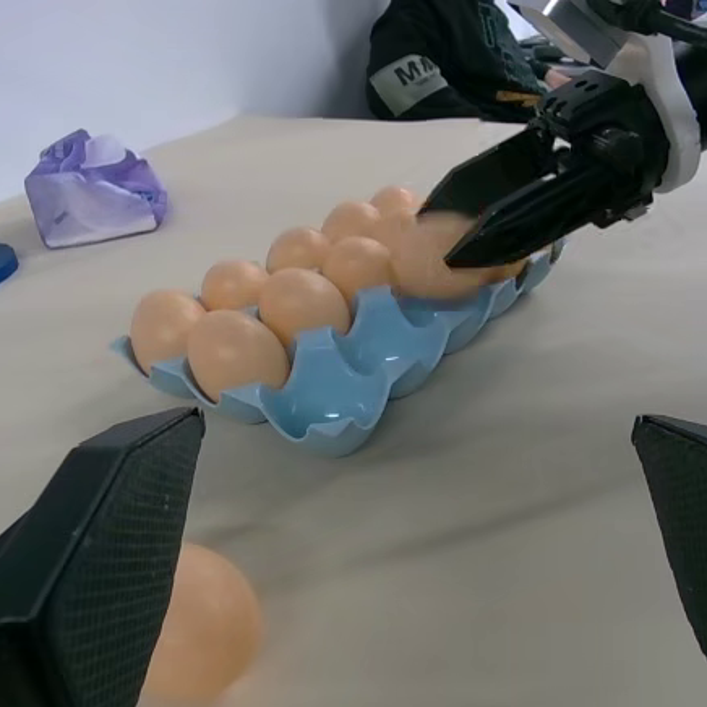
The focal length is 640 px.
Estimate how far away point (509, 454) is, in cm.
25.4
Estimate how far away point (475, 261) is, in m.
0.289
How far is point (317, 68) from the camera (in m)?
1.007
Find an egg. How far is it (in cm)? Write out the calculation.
Pixel: (167, 315)
Opposite edges: (142, 369), (179, 291)
Size in the image = sqrt((179 - 142)^2 + (369 - 291)^2) = 86 px
Real size: about 4.0 cm
Distance from the camera = focal length * real size / size in the image = 640 * 4.0 / 86 = 29.8 cm
